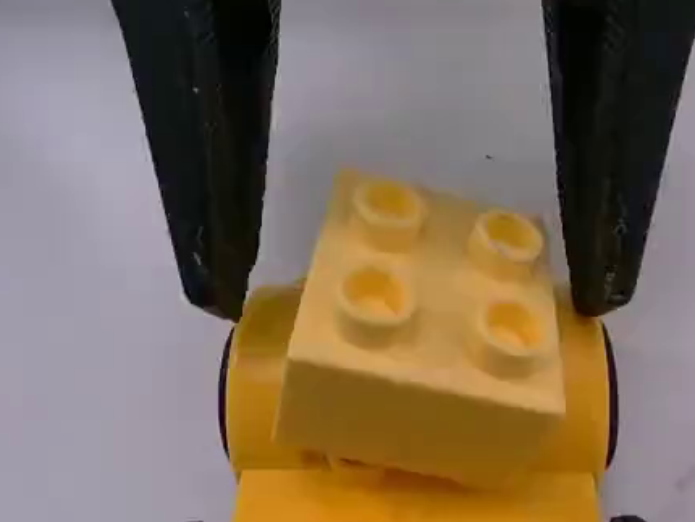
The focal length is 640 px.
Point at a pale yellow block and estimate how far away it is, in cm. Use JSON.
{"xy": [419, 325], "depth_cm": 7.8}
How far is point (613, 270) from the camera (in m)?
0.09
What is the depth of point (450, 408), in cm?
7.5
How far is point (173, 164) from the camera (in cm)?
7.8
